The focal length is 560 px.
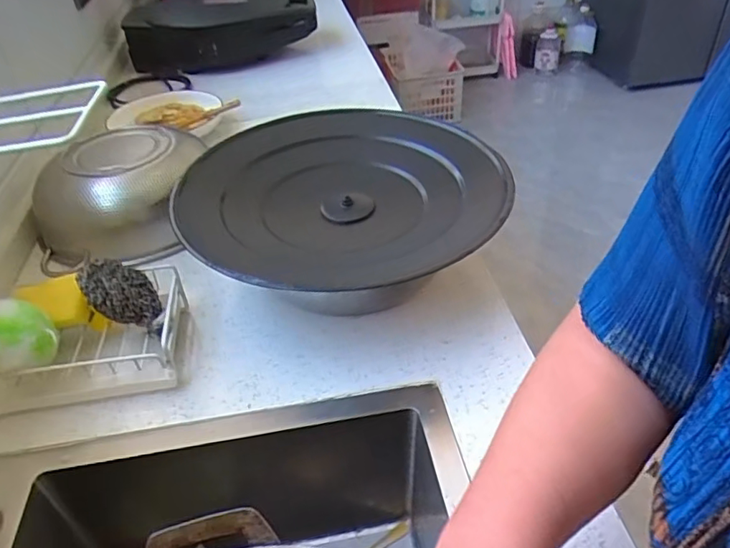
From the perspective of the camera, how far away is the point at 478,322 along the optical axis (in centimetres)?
59.9

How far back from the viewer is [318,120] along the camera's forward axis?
74.9cm

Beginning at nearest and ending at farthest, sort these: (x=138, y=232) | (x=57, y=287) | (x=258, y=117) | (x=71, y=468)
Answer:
1. (x=71, y=468)
2. (x=57, y=287)
3. (x=138, y=232)
4. (x=258, y=117)

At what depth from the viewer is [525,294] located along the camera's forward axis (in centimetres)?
190.3

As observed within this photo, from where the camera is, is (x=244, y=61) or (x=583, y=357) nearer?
(x=583, y=357)

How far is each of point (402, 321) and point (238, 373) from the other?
181 millimetres

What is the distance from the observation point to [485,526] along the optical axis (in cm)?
29.8

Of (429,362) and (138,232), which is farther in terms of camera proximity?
(138,232)

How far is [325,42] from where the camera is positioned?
1.306 metres

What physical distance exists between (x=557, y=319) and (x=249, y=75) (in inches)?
49.76

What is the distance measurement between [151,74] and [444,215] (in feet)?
3.275

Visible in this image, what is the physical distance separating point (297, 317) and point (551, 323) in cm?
145.5

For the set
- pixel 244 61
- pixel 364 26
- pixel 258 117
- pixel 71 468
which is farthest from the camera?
pixel 364 26

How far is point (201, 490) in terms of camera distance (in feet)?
1.981

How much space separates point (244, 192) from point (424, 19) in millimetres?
2247

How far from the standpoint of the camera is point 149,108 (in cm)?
102.8

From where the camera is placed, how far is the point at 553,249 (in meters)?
2.109

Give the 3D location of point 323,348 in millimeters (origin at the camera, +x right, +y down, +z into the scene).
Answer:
(-44, 78, 580)

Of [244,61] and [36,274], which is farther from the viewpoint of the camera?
[244,61]

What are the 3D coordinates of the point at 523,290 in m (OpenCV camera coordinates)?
(0.545, 0.055, 1.914)

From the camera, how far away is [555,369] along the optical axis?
0.343 metres

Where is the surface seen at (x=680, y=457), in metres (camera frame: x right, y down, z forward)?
(0.153, 0.089, 0.270)

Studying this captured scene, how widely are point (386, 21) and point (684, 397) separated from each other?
2618mm
